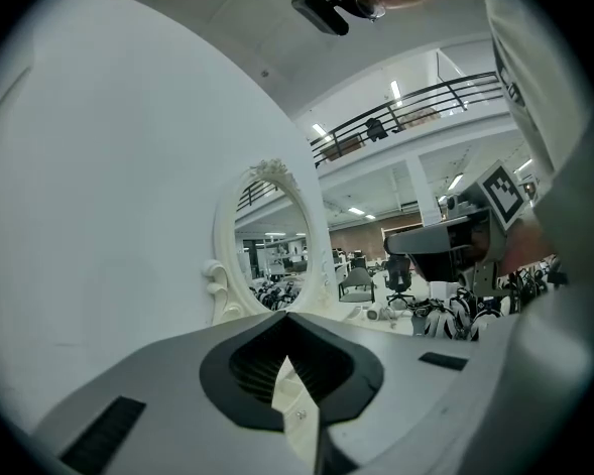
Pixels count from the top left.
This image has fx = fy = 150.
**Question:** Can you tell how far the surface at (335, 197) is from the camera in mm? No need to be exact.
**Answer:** 3832 mm.

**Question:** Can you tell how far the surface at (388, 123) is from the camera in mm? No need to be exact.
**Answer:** 2461 mm.

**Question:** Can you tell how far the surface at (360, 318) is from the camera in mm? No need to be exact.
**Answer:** 678 mm.

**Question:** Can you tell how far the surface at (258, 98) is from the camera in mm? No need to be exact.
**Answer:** 711 mm.

